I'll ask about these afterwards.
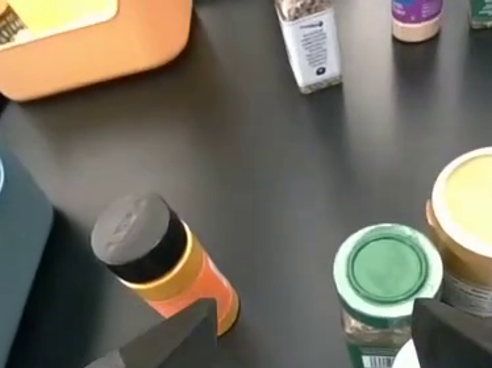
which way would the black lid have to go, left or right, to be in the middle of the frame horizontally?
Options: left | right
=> right
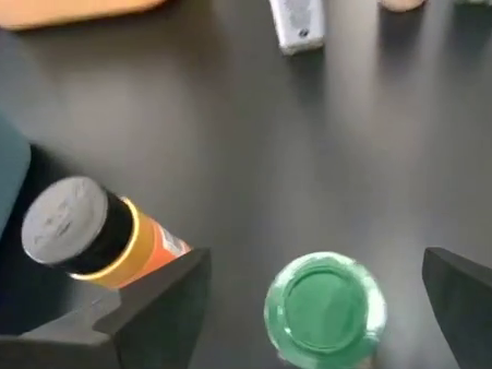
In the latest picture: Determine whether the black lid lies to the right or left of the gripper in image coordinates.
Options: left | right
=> left
